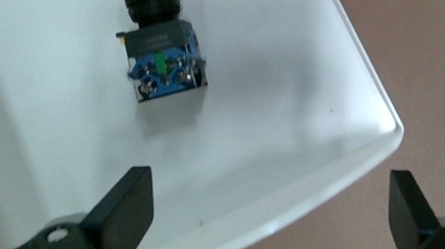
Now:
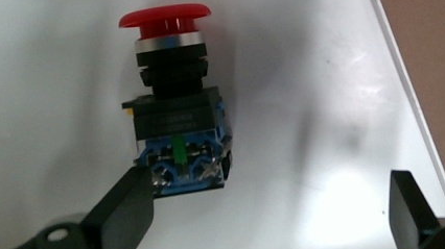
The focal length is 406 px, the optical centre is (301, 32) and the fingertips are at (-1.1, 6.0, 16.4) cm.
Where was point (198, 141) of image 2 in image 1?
[174, 55]
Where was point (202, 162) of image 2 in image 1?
[178, 71]
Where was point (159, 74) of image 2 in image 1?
[141, 8]
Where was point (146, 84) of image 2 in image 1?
[133, 18]
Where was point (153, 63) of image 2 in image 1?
[135, 0]
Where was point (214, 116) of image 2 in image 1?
[185, 35]
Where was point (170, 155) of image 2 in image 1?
[154, 68]
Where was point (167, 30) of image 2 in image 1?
out of view
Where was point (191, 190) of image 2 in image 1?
[172, 91]
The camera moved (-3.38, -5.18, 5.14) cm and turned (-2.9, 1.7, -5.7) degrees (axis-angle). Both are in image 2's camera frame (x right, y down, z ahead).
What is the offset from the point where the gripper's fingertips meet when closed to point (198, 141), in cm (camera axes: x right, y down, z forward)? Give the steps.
In image 1: (174, 55)
Lens distortion: small
With the camera's turn undone = (174, 55) rotated by (2.9, -1.7, 5.7) degrees = (160, 21)
Shift in y = 21 - 141 = -120 px
Pixels from centre = 21 - 32 = -11 px
Depth = (focal length · move down - pixels from centre · move ahead) / shift = (406 · (-5.18) - (-11) · 5.14) / (-120) = (-2103.08 - (-56.54)) / (-120) = -2046.54 / (-120) = 17.1 cm
Right of the camera = (x - centre x) · depth / focal length = (198 - 301) · 17.1 / 406 = -4.3 cm
Down from the camera = (y - centre y) · depth / focal length = (141 - 32) · 17.1 / 406 = 4.6 cm
Offset = (right, down, depth) - fingertips = (-4.3, 4.6, 17.1) - (-1.1, 6.0, 16.4) = (-3.2, -1.4, 0.7) cm
Between the fingers? maybe
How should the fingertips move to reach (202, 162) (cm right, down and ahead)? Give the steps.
In image 1: (178, 71)
Lens distortion: small
With the camera's turn undone = (178, 71) rotated by (2.9, -1.7, 5.7) degrees = (163, 38)
Shift in y = 38 - 162 = -124 px
Pixels from centre = 38 - 32 = 6 px
Depth = (focal length · move down - pixels from centre · move ahead) / shift = (406 · (-5.18) - 6 · 5.14) / (-124) = (-2103.08 - 30.84) / (-124) = -2133.92 / (-124) = 17.2 cm
Right of the camera = (x - centre x) · depth / focal length = (202 - 301) · 17.2 / 406 = -4.2 cm
Down from the camera = (y - centre y) · depth / focal length = (162 - 32) · 17.2 / 406 = 5.5 cm
Offset = (right, down, depth) - fingertips = (-4.2, 5.5, 17.2) - (-1.1, 6.0, 16.4) = (-3.1, -0.5, 0.8) cm
Between the fingers? maybe
